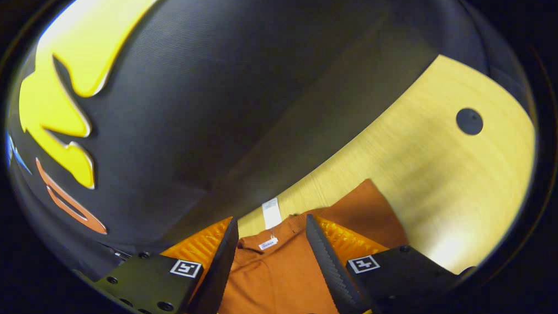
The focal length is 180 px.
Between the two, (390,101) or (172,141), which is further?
(390,101)

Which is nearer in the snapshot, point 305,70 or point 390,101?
point 305,70

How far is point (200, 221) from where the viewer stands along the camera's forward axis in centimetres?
34.7

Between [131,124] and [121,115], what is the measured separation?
16mm

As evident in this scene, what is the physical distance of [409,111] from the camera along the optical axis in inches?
9.83

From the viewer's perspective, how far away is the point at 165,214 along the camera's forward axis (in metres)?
0.275

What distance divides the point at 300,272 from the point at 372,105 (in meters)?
0.341

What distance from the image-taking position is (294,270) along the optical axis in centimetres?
25.3

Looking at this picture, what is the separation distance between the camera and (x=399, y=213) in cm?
20.4

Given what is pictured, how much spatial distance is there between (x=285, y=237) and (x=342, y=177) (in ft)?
0.549

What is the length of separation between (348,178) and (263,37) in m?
0.271

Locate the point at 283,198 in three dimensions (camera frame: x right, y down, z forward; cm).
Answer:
(1.0, 10.3, 37.3)

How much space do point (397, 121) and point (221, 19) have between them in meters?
0.315

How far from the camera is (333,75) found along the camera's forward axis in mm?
176

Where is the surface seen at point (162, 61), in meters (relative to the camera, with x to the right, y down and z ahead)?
(-0.095, -0.087, 0.102)

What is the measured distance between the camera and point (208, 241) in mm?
102

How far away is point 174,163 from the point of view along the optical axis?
0.632 ft

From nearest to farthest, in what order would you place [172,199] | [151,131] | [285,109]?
[151,131] → [285,109] → [172,199]

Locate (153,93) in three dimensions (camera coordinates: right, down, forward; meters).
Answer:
(-0.113, -0.063, 0.120)

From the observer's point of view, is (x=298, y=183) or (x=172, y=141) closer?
(x=172, y=141)

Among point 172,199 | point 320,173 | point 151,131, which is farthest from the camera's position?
point 320,173

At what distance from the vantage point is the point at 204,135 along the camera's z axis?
17.8 centimetres

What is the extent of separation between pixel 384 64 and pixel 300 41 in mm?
148
